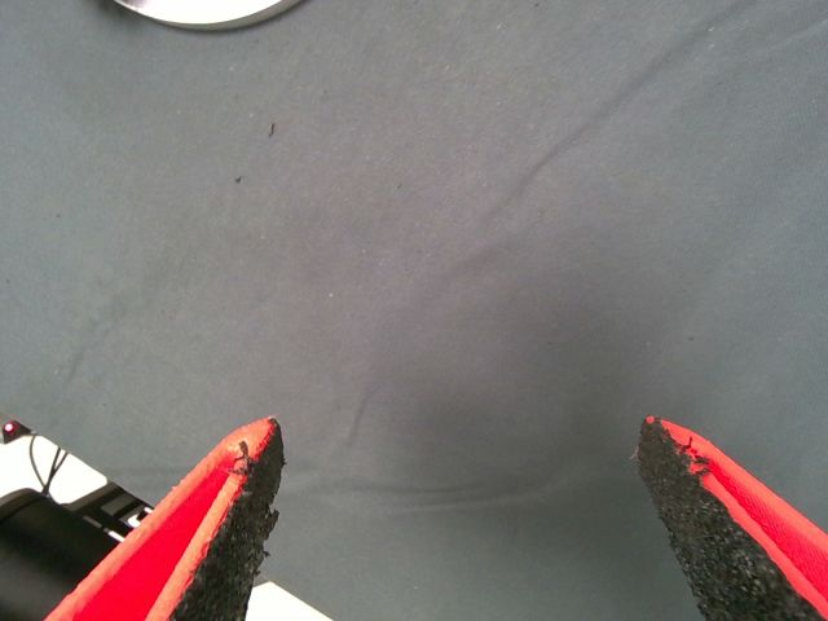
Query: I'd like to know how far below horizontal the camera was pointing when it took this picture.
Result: 76 degrees
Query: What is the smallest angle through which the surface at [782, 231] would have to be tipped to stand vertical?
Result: 90 degrees
